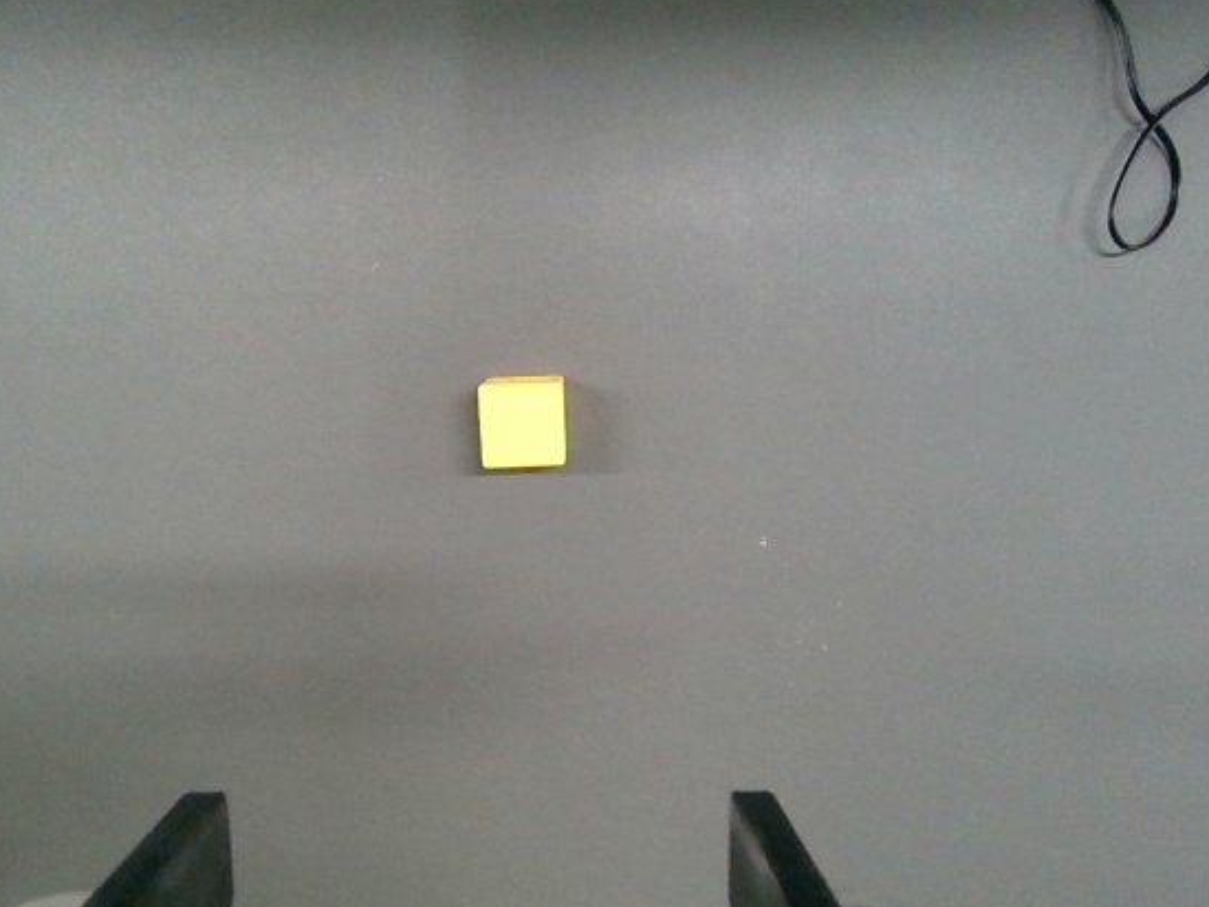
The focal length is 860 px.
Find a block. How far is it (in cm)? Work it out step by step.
Pixel: (523, 423)
Edge pixels: (520, 378), (524, 470)
Span in pixels = sqrt((524 - 520)^2 + (470 - 378)^2) = 92 px
True span: about 5.5 cm
Depth = focal length * true span / span in pixels = 860 * 5.5 / 92 = 51.4 cm
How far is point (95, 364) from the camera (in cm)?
56.4
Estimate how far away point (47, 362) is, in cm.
56.6
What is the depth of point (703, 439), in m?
0.555
